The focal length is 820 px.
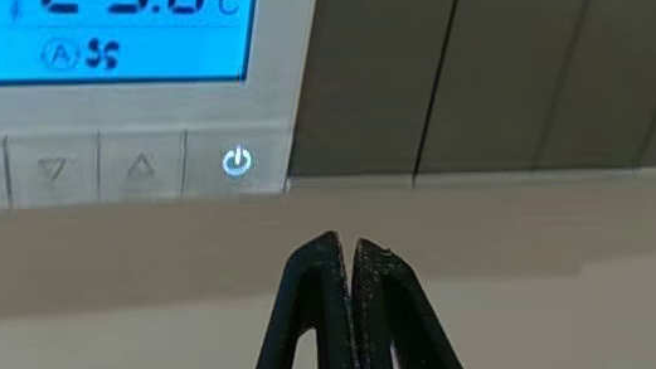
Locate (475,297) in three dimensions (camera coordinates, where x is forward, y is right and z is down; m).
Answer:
(0.247, 0.044, 0.034)

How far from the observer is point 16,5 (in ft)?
0.451

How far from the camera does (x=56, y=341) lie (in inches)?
7.99

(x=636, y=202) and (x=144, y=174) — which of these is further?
(x=636, y=202)

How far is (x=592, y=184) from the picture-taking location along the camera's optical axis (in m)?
0.235

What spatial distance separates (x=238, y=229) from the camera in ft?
0.662

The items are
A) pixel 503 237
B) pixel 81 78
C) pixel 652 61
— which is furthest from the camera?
pixel 503 237

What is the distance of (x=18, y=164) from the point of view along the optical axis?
152 mm

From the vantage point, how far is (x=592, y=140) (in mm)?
200

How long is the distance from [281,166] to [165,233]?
0.136 ft

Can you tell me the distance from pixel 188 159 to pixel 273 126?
0.018 metres

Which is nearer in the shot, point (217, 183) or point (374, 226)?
point (217, 183)

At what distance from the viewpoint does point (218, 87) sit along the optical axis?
0.157m

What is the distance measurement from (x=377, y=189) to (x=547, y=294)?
8.1 centimetres

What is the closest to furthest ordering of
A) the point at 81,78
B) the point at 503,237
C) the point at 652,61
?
1. the point at 81,78
2. the point at 652,61
3. the point at 503,237

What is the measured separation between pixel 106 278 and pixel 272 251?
4.2cm

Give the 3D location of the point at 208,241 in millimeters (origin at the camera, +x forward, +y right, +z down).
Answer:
(201, -30, 14)

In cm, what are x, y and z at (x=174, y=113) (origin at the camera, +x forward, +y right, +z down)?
(15.7, -2.9, -1.3)

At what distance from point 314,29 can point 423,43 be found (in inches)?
0.94

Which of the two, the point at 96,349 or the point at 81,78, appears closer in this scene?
the point at 81,78

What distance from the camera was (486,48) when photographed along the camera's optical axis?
0.579ft

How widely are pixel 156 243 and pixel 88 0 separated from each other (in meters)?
0.072

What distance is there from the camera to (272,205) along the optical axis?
7.90 inches
